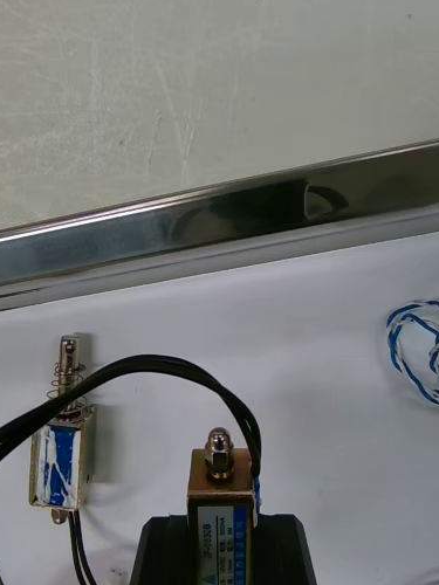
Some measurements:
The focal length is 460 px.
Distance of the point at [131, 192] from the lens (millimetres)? Around 128 millimeters
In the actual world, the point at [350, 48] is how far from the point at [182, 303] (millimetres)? Around 80 millimeters
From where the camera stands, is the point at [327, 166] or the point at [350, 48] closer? The point at [327, 166]
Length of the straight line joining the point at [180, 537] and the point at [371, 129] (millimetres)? Around 108 millimeters
